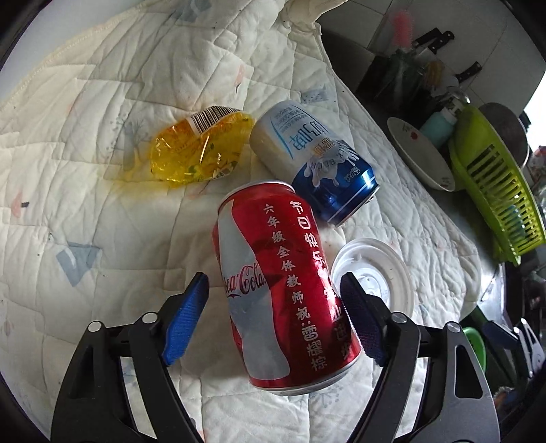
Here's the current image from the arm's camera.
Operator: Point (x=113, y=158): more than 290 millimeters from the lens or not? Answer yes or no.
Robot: no
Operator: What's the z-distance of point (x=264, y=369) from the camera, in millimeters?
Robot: 77 millimeters
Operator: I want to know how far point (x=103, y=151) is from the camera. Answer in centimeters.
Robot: 14.0 centimeters
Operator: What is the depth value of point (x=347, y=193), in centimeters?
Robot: 14.4 centimeters
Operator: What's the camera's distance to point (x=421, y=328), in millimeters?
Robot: 64 millimeters
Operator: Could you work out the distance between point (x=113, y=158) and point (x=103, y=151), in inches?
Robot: 0.6 inches
